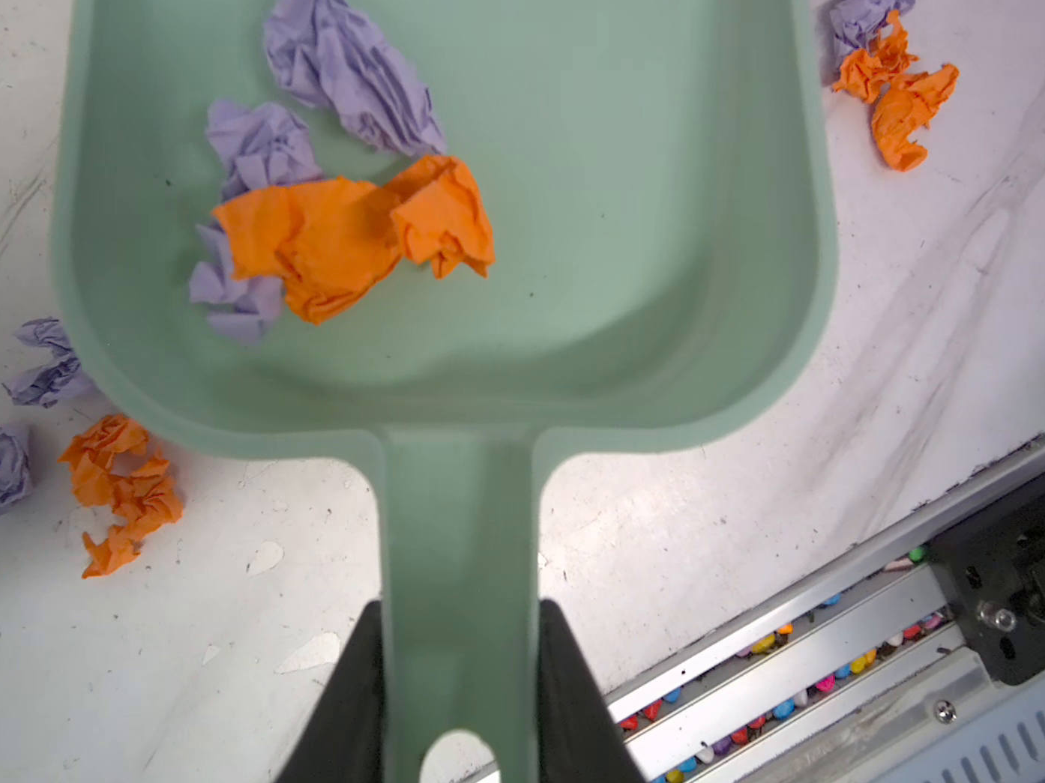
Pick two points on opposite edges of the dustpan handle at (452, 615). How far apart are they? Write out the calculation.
Real size: about 2.3 cm
Edge pixels: (383, 615), (536, 615)
Size in pixels = 536 - 383 = 153 px
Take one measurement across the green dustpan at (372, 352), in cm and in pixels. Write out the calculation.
Real size: about 12.4 cm
Edge pixels: (78, 352), (809, 352)
Size in pixels = 809 - 78 = 731 px
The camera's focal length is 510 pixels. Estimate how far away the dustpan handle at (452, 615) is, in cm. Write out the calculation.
Distance = focal length * real size / size in pixels = 510 * 2.3 / 153 = 7.7 cm
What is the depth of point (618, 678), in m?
0.238
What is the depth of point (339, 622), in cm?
23.2
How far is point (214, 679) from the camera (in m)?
0.228
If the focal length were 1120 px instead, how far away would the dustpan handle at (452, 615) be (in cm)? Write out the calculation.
Distance = focal length * real size / size in pixels = 1120 * 2.3 / 153 = 16.8 cm
